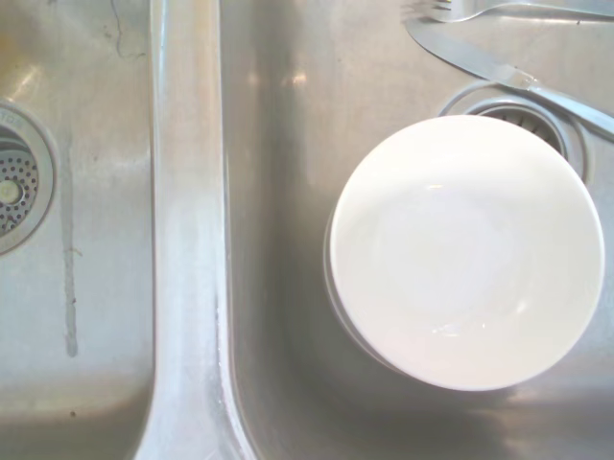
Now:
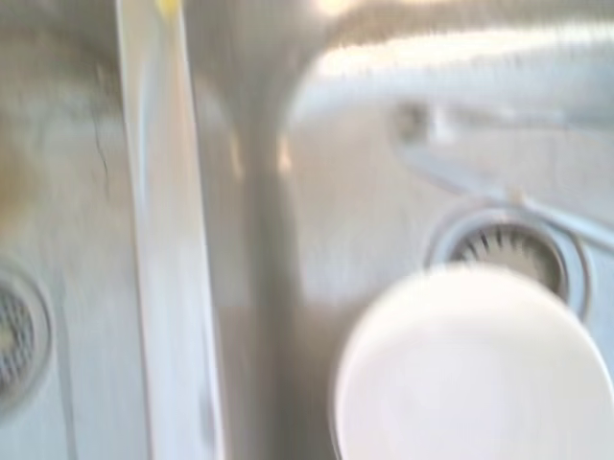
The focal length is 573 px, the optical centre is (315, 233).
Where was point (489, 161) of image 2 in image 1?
[501, 47]
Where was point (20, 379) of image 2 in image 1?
[21, 222]
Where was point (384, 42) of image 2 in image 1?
out of view
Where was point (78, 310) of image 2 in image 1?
[83, 162]
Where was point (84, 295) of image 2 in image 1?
[91, 147]
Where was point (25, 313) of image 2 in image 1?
[30, 161]
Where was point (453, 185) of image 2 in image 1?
[463, 68]
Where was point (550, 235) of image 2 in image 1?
[554, 123]
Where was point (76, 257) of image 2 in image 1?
[84, 109]
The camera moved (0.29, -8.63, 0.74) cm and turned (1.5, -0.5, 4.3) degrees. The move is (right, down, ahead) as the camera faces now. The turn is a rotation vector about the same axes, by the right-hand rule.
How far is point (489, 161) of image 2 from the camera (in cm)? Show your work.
Match in image 1: (501, 47)
Lens distortion: small
Without the rotation = (501, 47) rotated by (-1.5, 0.5, -4.3) degrees = (491, 49)
Disparity in y = 49 - 161 = -112 px
Pixels from centre = 49 - 233 = -184 px
Depth = (focal length * move down - pixels from centre * move ahead) / disparity = (573 * (-8.63) - (-184) * 0.74) / (-112) = (-4944.99 - (-136.16)) / (-112) = -4808.83 / (-112) = 42.9 cm
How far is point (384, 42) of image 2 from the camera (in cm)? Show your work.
Match in image 1: out of view, so can't triangulate
Depth: about 44.4 cm
